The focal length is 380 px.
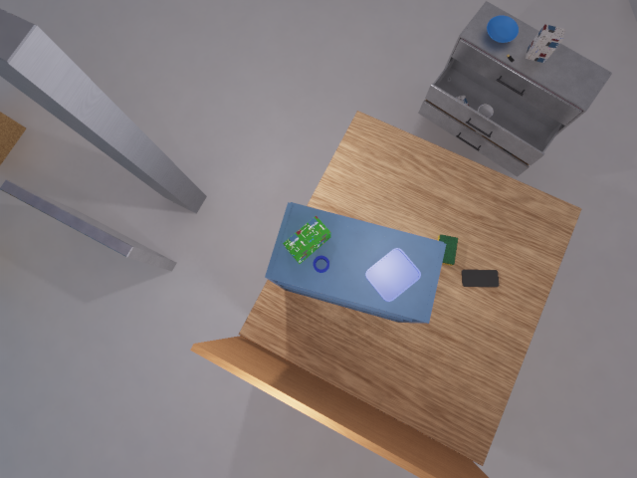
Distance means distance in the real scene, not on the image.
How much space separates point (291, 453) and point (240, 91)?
2421mm

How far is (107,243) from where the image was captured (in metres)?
1.95

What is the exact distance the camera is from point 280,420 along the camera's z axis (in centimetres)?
227.0

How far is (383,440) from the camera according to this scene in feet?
3.58

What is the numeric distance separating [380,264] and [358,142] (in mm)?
787

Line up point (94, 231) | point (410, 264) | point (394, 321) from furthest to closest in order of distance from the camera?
point (94, 231)
point (394, 321)
point (410, 264)

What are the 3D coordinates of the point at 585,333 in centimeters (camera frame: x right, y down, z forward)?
(163.5, 57.6, 232.1)

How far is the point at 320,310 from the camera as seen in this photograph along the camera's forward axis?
60.67 inches

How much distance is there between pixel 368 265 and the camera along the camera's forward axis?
108.6 cm

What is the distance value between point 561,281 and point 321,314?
1743 mm

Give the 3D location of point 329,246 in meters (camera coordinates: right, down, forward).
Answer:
(0.033, 0.022, 1.101)

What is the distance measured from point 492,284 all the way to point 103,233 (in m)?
1.88

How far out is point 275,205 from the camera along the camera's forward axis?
255.4cm

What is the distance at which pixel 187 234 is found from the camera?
2531mm

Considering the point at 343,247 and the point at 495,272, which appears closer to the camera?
the point at 343,247

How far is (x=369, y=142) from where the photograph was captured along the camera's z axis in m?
1.69

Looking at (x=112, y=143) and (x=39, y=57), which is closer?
(x=39, y=57)
